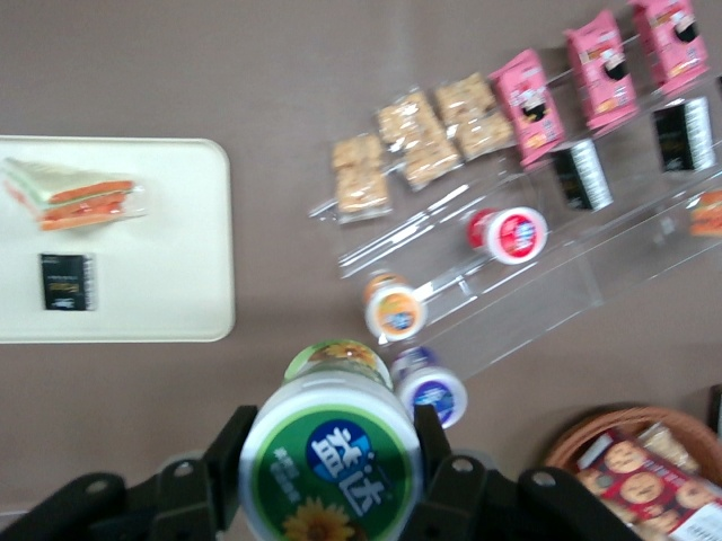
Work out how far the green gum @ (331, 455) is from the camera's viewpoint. 123 millimeters.
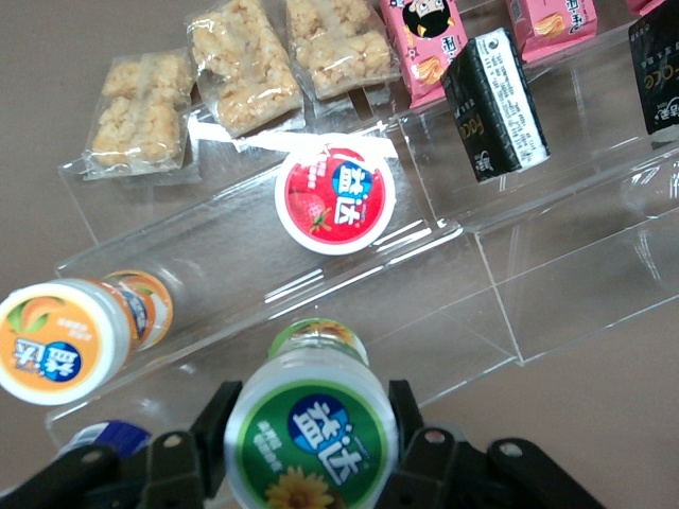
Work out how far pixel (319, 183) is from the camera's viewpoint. 182 millimeters.
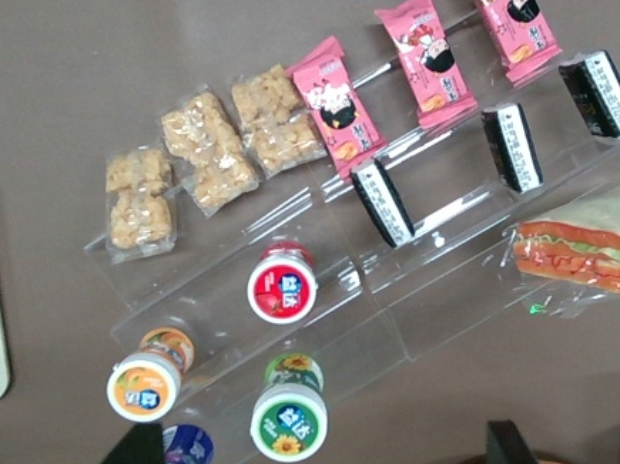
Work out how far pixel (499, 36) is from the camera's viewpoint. 507 millimeters.
